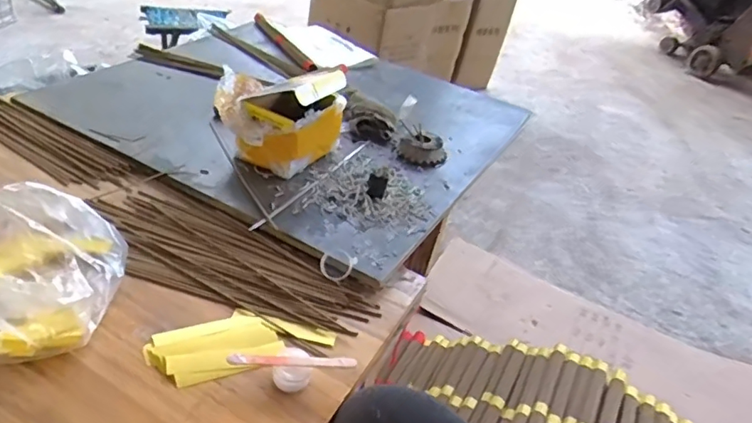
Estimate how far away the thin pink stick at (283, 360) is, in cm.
53.2
